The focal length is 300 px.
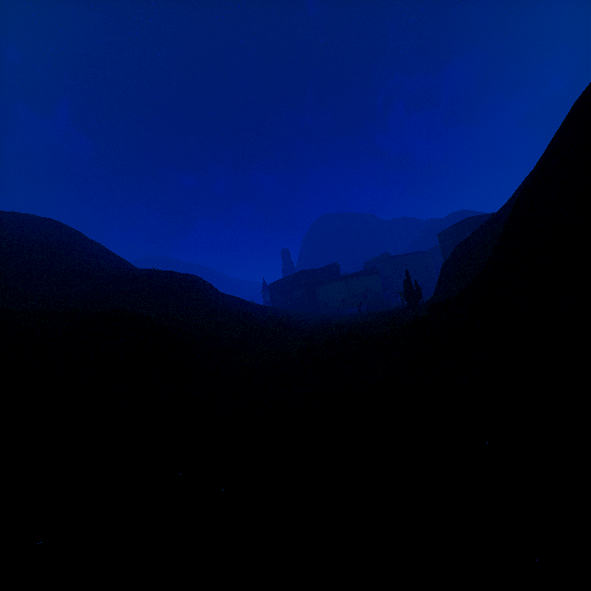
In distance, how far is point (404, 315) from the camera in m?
27.5

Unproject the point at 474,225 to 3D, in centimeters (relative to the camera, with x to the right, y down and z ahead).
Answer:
(2793, -1090, 4619)

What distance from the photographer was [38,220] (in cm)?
3806

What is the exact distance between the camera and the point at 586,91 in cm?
835

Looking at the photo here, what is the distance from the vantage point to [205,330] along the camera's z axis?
19656mm

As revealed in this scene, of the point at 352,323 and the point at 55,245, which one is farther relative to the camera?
the point at 55,245

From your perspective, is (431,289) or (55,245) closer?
(55,245)

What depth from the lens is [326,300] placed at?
64375 millimetres

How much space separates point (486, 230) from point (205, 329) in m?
23.0

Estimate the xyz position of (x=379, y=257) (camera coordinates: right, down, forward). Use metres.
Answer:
(22.31, -10.23, 78.88)

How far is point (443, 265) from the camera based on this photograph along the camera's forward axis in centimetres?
2850

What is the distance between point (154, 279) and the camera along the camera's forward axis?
31.1 meters

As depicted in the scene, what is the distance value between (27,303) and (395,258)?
70816 millimetres

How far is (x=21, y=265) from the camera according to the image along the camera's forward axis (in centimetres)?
2512

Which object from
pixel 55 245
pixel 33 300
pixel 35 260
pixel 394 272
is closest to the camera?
pixel 33 300

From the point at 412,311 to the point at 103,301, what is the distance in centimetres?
2663

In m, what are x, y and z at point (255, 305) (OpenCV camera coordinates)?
(-6.59, 1.59, 48.47)

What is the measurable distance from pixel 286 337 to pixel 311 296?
43713 millimetres

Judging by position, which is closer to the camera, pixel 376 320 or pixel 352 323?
pixel 376 320

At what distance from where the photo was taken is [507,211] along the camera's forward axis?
2208 centimetres

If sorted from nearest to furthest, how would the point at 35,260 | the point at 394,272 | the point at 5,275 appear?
1. the point at 5,275
2. the point at 35,260
3. the point at 394,272

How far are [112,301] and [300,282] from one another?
1826 inches

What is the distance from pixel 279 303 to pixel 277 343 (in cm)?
5497
